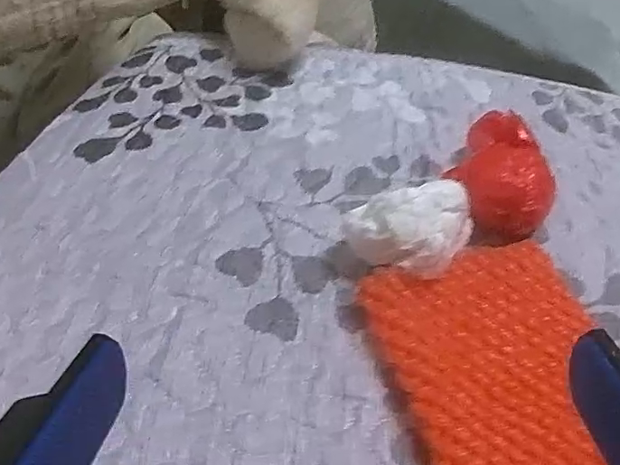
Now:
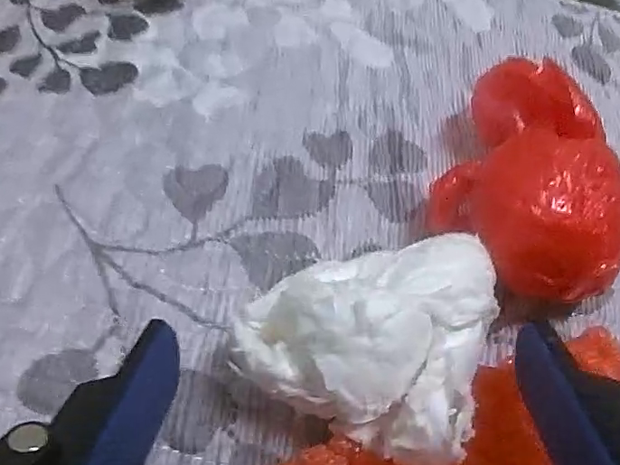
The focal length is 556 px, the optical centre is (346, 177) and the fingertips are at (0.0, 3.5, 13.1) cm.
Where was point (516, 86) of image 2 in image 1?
[491, 124]
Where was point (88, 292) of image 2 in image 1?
[254, 223]
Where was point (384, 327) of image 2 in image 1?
[415, 201]
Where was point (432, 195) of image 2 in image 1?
[442, 178]
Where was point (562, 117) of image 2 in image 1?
[513, 138]
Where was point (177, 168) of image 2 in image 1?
[301, 169]
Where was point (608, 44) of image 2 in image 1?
[569, 108]
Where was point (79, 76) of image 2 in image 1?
[230, 119]
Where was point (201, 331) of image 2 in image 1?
[319, 241]
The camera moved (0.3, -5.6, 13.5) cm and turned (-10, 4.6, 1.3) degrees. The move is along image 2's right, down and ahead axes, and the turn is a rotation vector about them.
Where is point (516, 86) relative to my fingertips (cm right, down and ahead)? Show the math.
Match in image 1: (491, 124)
Lens distortion: small
Without the rotation = (491, 124) rotated by (10, -4.6, -1.3) degrees = (446, 22)
Parallax in x = 446 - 516 = -70 px
Pixels from centre = 446 - 346 = 100 px
Depth = (focal length * move right - pixels from centre * move ahead) / parallax = (556 * 0.3 - 100 * 13.5) / (-70) = (166.8 - 1350) / (-70) = -1183.2 / (-70) = 16.9 cm
Right of the camera: about 5.4 cm
Down from the camera: about -2.9 cm
Offset = (right, down, depth) - fingertips = (5.4, -2.9, 16.9) - (0.0, 3.5, 13.1) = (5.4, -6.4, 3.8) cm
Would closing now pinch that exact spot? no
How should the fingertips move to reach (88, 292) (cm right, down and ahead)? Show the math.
Match in image 1: (254, 223)
Lens distortion: significant, but it mostly cancels in the depth
Without the rotation = (254, 223) rotated by (10, -4.6, -1.3) degrees = (207, 128)
Parallax in y = 128 - 292 = -164 px
Pixels from centre = 128 - 177 = -49 px
Depth = (focal length * move down - pixels from centre * move ahead) / parallax = (556 * (-5.6) - (-49) * 13.5) / (-164) = (-3113.6 - (-661.5)) / (-164) = -2452.1 / (-164) = 15.0 cm
Right of the camera: about -7.7 cm
Down from the camera: about 3.4 cm
Offset = (right, down, depth) - fingertips = (-7.7, 3.4, 15.0) - (0.0, 3.5, 13.1) = (-7.7, -0.1, 1.9) cm
Would closing now pinch that exact spot? no
